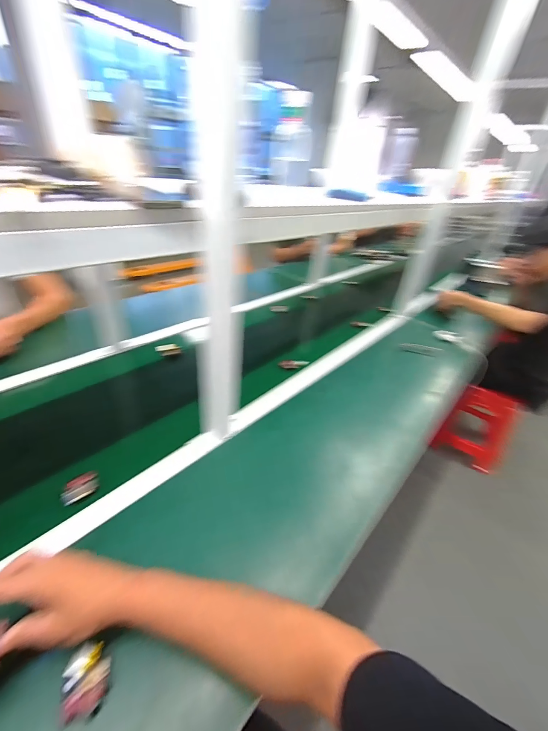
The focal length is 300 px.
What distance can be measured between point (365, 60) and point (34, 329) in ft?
4.40

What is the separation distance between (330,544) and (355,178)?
1.30 meters

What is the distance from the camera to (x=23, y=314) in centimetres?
81.8

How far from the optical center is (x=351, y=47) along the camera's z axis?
1.00 meters

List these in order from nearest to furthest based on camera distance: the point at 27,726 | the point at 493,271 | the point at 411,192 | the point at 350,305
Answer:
the point at 27,726, the point at 411,192, the point at 493,271, the point at 350,305

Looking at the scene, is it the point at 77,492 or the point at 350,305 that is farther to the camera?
the point at 350,305

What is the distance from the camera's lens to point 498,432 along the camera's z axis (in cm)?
145.2

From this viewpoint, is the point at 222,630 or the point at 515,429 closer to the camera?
the point at 222,630

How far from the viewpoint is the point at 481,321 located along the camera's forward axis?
3.818 ft

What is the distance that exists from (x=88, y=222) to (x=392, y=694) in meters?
0.56

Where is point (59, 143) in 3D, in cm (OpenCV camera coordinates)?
(-44.9, -46.4, 63.4)

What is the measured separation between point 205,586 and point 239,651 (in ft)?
0.23

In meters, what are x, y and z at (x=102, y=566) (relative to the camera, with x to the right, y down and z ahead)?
(-0.193, 0.226, 0.342)

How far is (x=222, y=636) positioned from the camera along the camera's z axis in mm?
314

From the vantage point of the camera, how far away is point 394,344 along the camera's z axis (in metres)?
1.00

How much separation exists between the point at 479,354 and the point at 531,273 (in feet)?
1.56

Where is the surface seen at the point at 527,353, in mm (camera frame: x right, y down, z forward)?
(985, -47, 1180)

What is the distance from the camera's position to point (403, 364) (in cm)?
98.8

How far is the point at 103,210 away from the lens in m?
0.32

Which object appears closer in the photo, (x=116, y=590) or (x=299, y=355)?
(x=116, y=590)

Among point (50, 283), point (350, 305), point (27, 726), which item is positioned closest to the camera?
point (27, 726)

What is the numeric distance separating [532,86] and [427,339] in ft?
5.91

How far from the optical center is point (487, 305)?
1075 mm
